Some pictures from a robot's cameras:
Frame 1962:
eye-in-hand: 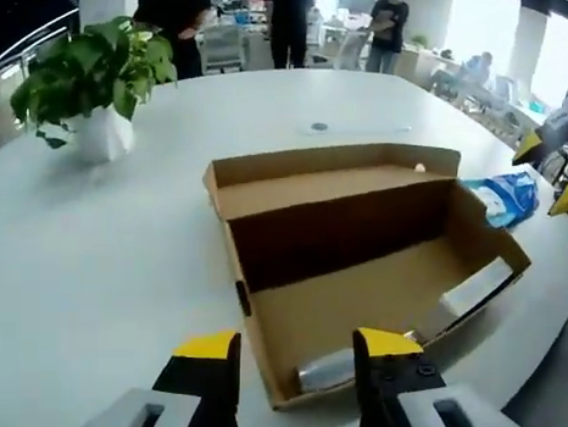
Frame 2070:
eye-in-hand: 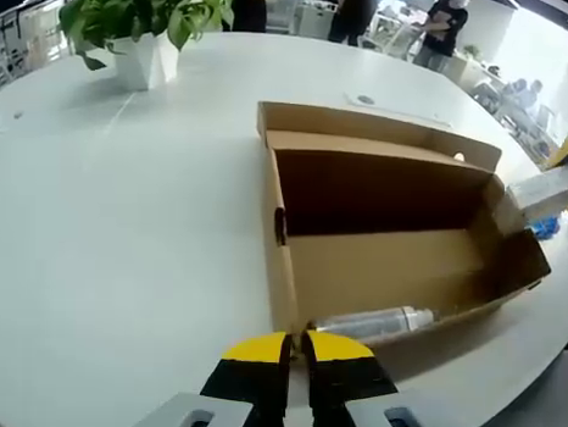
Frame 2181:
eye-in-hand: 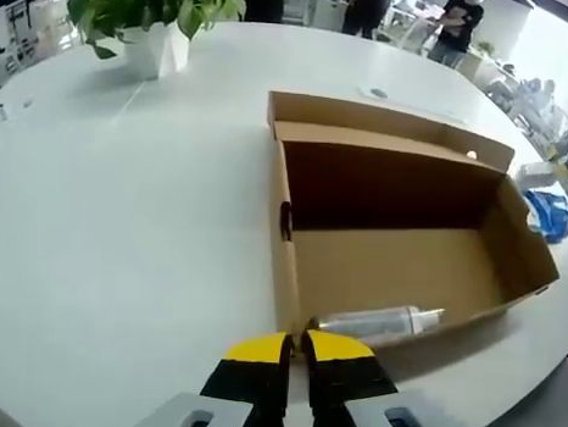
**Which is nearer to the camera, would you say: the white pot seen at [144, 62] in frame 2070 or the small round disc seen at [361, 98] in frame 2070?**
white pot

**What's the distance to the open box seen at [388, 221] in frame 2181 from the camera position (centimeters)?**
27.1

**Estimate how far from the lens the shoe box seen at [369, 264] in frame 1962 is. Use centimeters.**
28.8

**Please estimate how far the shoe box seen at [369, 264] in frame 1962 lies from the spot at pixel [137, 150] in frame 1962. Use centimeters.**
49.4

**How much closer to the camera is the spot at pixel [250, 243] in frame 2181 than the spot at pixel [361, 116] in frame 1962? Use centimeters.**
37.1

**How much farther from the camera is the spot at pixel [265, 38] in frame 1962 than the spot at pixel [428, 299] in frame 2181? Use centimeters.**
219.0

